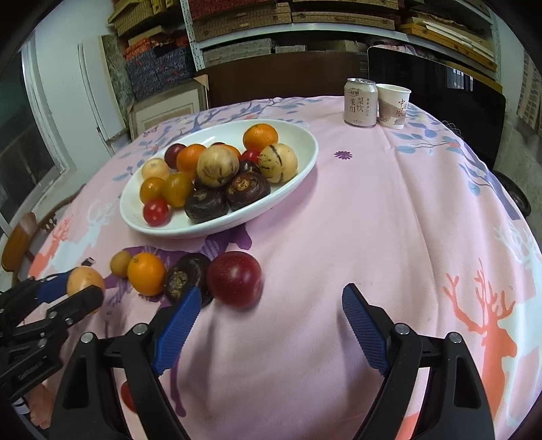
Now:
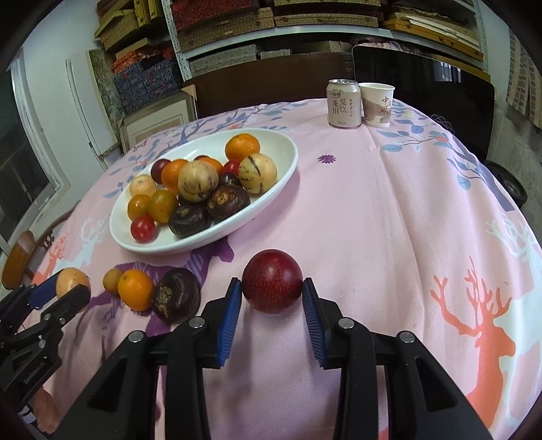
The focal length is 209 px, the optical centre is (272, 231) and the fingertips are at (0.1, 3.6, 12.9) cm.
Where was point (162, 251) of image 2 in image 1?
[176, 235]
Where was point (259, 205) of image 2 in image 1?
[280, 194]
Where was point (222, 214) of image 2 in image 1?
[243, 200]
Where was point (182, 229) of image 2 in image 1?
[199, 213]
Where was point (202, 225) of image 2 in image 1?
[220, 211]
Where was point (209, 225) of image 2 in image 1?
[226, 212]
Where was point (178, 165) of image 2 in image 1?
[195, 149]
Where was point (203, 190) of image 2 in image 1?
[224, 175]
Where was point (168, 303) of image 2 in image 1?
[182, 288]
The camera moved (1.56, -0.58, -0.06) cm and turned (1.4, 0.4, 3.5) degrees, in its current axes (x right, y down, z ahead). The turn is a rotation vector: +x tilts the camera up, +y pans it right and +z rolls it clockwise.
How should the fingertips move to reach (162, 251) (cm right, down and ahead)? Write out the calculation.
Match in image 1: (176, 235)
Lens distortion: too large to triangulate
Estimated depth ≈ 15.5 cm
Right of the camera ≈ -9.0 cm
Down from the camera ≈ 1.7 cm
Offset = (right, down, depth) - fingertips = (-9.0, 1.7, 15.5) - (0.1, 3.6, 12.9) = (-9.1, -1.9, 2.6) cm
If I closed now, would that point be between the fingertips? no
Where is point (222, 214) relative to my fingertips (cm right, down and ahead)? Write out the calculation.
Match in image 1: (243, 200)
Lens distortion: small
Corrected for the turn = (243, 200) rotated by (-1.4, -0.4, -3.5) degrees = (240, 207)
Disparity in x = 240 - 222 = 18 px
Pixels from centre = 240 - 272 = -32 px
Depth = (focal length * move right - pixels from centre * move ahead) / disparity = (209 * 1.56 - (-32) * (-0.06)) / 18 = (326.04 - 1.92) / 18 = 324.12 / 18 = 18.0 cm
Right of the camera = (x - centre x) * depth / focal length = (222 - 272) * 18.0 / 209 = -4.3 cm
Down from the camera = (y - centre y) * depth / focal length = (214 - 231) * 18.0 / 209 = -1.5 cm
Offset = (right, down, depth) - fingertips = (-4.3, -1.5, 18.0) - (0.1, 3.6, 12.9) = (-4.4, -5.1, 5.1) cm
If I closed now, would that point be between the fingertips? no
